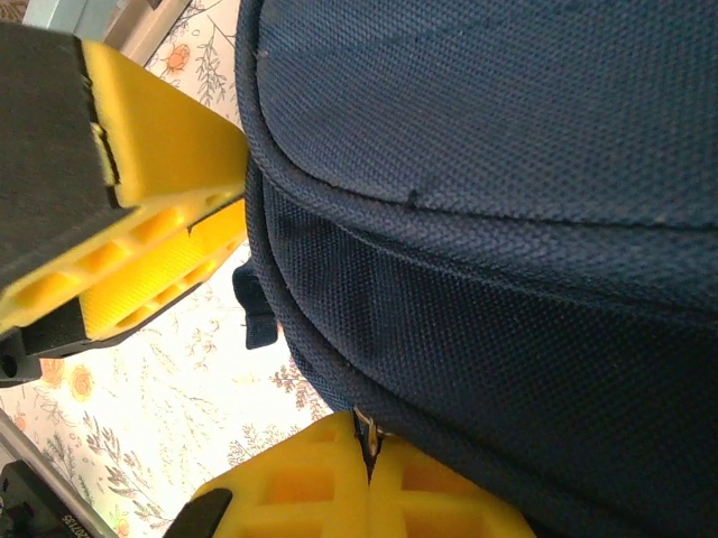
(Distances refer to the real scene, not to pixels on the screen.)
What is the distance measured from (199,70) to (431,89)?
0.255 meters

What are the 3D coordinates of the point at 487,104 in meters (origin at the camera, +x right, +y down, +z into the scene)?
(0.020, -0.026, 0.069)

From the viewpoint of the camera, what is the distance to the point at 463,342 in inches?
2.75

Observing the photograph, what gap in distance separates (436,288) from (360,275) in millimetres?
16

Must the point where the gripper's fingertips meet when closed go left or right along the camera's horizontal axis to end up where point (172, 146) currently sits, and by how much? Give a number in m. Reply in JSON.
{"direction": "left", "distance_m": 0.040}

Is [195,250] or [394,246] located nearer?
[394,246]

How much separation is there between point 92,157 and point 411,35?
61mm

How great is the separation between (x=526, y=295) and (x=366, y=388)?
0.100ft

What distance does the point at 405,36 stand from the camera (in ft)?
0.266

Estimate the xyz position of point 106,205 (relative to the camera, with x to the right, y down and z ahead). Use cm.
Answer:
(-4.4, -1.1, 7.5)

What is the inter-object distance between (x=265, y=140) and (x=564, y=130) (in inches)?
2.16

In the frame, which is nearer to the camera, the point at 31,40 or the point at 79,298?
the point at 31,40

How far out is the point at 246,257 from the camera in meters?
0.255

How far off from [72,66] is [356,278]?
65 mm

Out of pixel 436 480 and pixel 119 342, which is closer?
pixel 436 480

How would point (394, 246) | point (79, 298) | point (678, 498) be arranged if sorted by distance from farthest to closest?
point (79, 298)
point (394, 246)
point (678, 498)

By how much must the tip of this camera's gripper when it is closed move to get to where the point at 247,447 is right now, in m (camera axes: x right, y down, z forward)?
(-0.067, 0.067, 0.155)

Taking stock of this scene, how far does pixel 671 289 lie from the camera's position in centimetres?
5.2

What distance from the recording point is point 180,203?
0.294 feet

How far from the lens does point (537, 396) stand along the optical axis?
63 millimetres

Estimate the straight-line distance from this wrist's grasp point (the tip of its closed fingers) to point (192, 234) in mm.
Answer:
76

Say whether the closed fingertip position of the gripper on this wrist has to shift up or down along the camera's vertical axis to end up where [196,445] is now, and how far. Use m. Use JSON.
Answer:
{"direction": "down", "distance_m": 0.072}

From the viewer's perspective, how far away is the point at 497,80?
0.069 metres

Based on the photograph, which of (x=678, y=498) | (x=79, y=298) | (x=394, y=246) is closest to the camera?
(x=678, y=498)

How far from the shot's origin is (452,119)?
71 mm

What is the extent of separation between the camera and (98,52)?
0.081 meters

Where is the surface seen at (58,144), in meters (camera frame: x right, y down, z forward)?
(-0.053, -0.022, 0.076)
